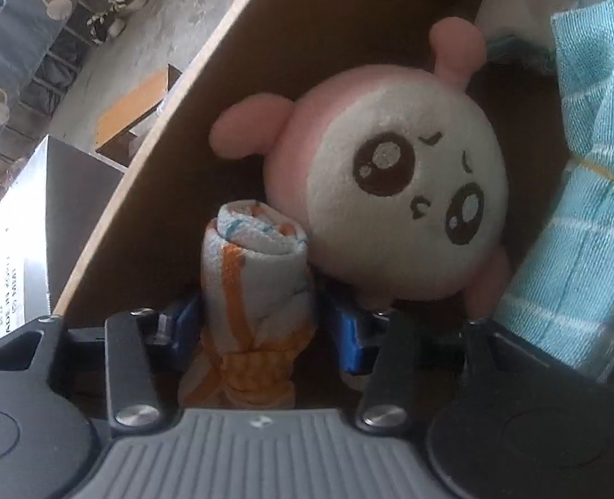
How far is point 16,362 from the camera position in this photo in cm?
6.7

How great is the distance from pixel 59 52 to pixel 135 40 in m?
0.557

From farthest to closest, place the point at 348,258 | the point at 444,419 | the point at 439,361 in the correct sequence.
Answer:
1. the point at 348,258
2. the point at 439,361
3. the point at 444,419

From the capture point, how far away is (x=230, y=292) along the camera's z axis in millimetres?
109

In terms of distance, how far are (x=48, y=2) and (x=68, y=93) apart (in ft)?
1.782

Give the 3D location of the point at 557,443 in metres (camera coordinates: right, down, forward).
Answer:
(0.040, 0.032, 0.053)

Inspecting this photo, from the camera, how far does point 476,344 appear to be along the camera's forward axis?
0.082 meters

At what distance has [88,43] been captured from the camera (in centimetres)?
186.4

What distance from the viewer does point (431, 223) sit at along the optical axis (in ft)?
0.438

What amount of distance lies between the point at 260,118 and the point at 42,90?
7.797 ft

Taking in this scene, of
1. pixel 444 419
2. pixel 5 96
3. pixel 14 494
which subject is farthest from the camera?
pixel 5 96

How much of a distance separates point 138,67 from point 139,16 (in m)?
0.456

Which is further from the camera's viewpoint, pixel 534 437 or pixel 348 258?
pixel 348 258

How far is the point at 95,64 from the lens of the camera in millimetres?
1831

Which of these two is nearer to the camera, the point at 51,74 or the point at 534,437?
the point at 534,437

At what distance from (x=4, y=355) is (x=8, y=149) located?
2464mm

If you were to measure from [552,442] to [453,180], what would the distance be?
96 millimetres

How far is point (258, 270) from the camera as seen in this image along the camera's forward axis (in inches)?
4.23

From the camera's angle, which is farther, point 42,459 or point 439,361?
point 439,361

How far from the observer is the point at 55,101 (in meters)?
1.939

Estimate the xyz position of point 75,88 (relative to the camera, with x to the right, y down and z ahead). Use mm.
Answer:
(-1244, -852, 1897)

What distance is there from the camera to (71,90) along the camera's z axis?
193.3 cm

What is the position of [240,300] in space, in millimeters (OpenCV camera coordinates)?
(-17, 13, 109)
